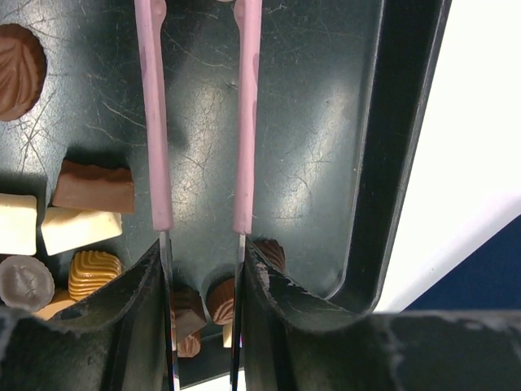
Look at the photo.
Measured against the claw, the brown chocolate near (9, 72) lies left.
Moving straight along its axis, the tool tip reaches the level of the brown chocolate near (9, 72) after 36 mm.
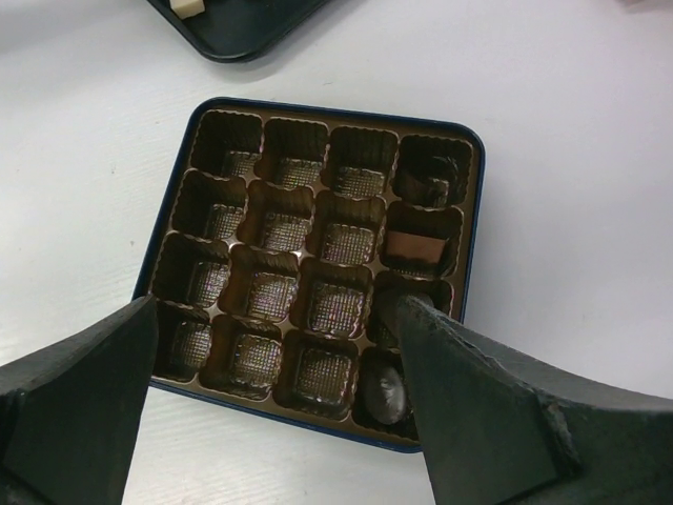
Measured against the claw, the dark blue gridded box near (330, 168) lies right.
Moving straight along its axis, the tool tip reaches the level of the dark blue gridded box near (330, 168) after 153 mm.
